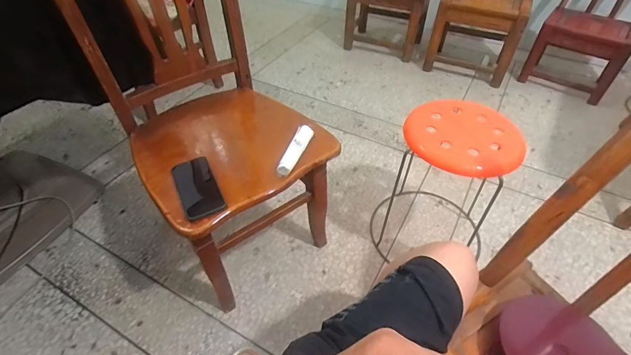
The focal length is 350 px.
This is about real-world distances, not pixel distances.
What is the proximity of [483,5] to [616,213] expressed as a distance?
1.092m

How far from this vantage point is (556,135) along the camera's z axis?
1.527 m

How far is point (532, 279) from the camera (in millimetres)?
659

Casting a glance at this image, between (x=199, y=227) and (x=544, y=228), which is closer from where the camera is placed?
(x=544, y=228)

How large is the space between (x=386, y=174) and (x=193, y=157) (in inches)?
30.90

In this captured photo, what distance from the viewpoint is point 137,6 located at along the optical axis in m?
0.705

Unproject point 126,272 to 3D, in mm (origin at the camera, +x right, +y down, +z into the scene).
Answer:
(-595, 299, 1091)

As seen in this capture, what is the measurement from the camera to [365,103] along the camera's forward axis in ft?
5.441

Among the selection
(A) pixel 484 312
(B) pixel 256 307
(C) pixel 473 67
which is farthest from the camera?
(C) pixel 473 67

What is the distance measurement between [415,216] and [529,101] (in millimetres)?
959

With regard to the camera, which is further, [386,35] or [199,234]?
[386,35]

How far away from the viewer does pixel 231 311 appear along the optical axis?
3.202ft

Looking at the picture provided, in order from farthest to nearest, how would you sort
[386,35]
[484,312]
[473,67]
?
[386,35] > [473,67] > [484,312]

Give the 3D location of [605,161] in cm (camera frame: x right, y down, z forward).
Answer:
(42.5, -2.3, 51.0)

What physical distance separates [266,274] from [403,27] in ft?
5.909

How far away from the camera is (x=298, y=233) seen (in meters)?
1.171

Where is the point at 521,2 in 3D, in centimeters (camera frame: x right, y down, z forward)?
(97.5, -82.6, 164.1)

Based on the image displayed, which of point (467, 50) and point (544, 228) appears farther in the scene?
point (467, 50)

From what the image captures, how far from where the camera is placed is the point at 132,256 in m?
1.130

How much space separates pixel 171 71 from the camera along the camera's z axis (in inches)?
34.00

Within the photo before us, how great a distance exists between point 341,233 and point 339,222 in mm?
45

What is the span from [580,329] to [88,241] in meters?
1.352

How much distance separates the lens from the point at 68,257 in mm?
1119
